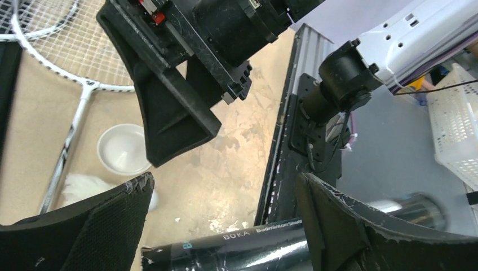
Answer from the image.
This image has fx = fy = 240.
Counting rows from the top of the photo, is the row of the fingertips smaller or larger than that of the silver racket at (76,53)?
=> The row number is larger for the fingertips.
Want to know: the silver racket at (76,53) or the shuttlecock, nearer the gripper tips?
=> The shuttlecock is the nearer one.
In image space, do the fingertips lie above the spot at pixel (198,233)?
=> Yes.
